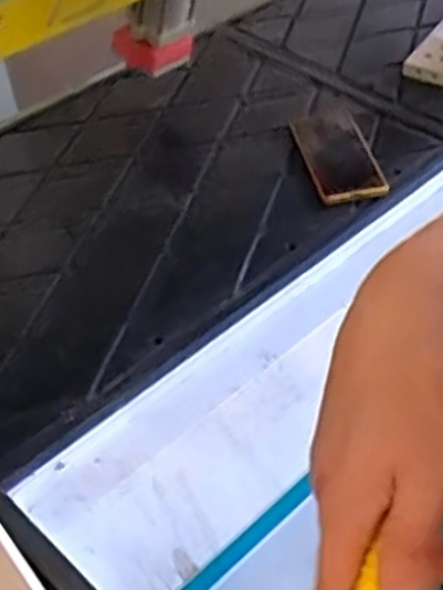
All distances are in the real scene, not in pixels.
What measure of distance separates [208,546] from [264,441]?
112 millimetres

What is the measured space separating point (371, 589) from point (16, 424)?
0.452 metres

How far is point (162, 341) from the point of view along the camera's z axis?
78.7cm

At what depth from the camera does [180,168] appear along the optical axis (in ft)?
3.252

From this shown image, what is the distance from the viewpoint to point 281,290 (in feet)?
2.777

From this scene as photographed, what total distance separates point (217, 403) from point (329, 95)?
1.652 ft

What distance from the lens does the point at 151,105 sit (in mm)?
1100

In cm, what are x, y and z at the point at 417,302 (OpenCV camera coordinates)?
(8.6, 0.3, 35.8)

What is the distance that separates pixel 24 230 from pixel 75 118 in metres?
0.222

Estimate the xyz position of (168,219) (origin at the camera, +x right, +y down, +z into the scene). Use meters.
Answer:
(-0.057, -0.084, 0.921)

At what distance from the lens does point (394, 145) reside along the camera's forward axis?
0.981m

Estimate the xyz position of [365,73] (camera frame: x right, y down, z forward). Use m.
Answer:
(0.196, -0.301, 1.116)

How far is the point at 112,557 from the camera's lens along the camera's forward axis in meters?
0.717

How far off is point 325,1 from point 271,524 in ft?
2.713

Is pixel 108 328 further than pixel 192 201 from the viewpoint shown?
No

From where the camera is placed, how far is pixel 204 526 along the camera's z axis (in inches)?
30.72

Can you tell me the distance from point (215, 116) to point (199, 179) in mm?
137

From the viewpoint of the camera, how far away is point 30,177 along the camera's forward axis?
98.2cm

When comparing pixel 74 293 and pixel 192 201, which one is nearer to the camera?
pixel 74 293

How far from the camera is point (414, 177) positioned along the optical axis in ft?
3.093
